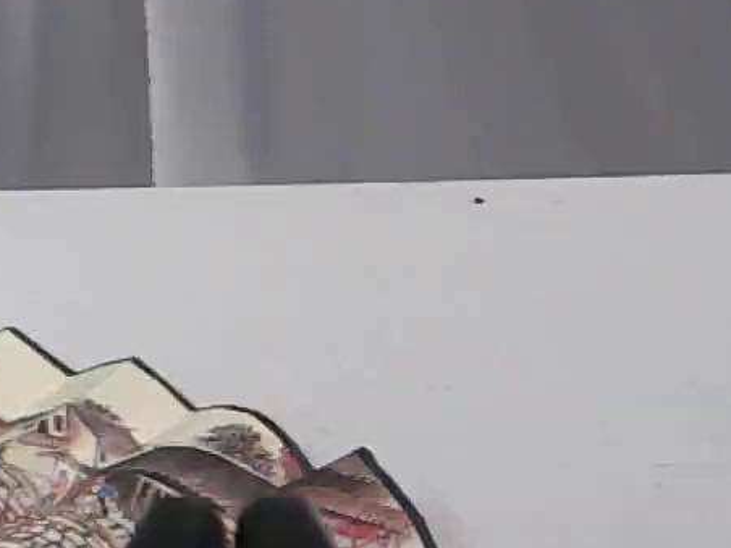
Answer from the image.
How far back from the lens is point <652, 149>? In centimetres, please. It's 143.8 centimetres away.
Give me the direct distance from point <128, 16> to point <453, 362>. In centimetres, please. About 89.4 centimetres.
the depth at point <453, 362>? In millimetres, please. Close to 556 millimetres.
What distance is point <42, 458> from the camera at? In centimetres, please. I'd estimate 48.9 centimetres.
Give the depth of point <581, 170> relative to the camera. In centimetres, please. About 144.9 centimetres from the camera.
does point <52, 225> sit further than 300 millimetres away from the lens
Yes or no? Yes.
